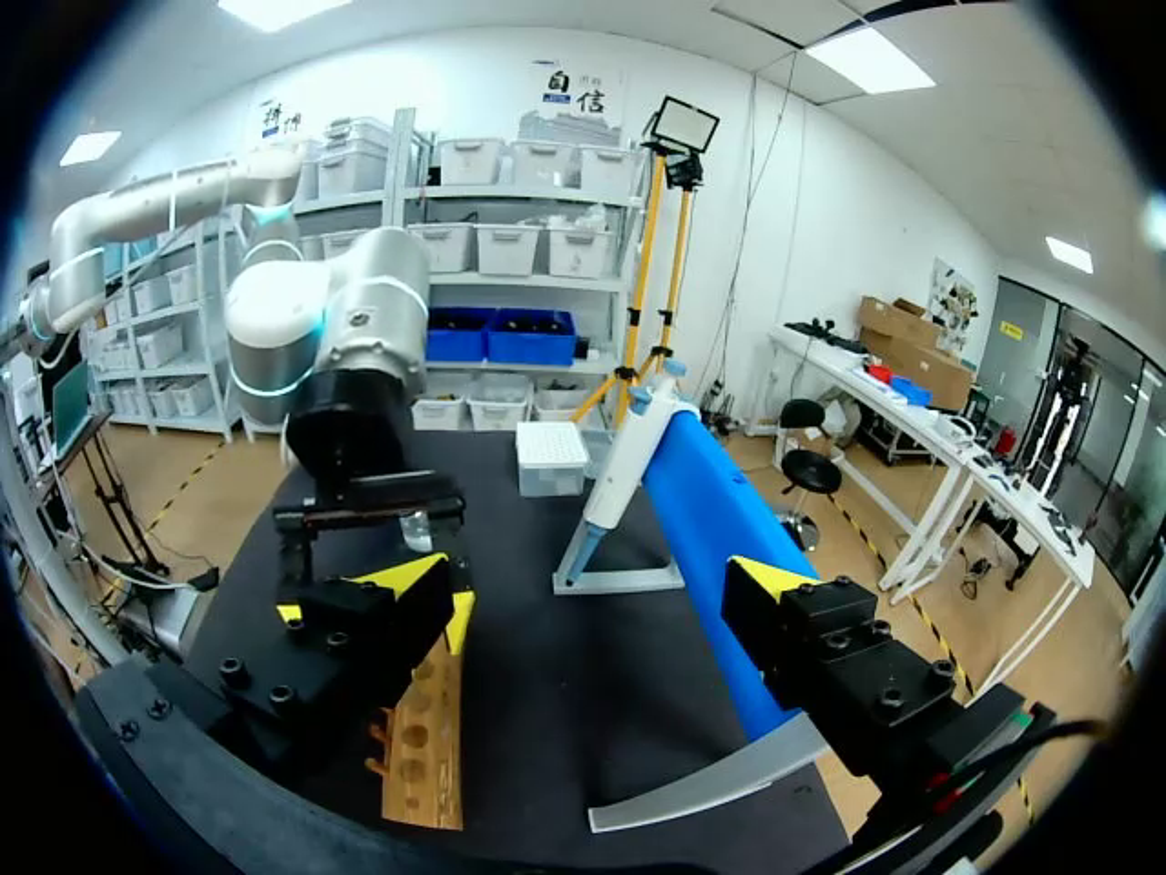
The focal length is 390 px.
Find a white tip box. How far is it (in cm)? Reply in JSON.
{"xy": [551, 456], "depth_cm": 58.4}
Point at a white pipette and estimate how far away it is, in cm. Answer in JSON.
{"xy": [625, 460], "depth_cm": 28.7}
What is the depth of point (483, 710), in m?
0.282
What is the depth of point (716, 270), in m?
2.280
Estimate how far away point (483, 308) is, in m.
2.163
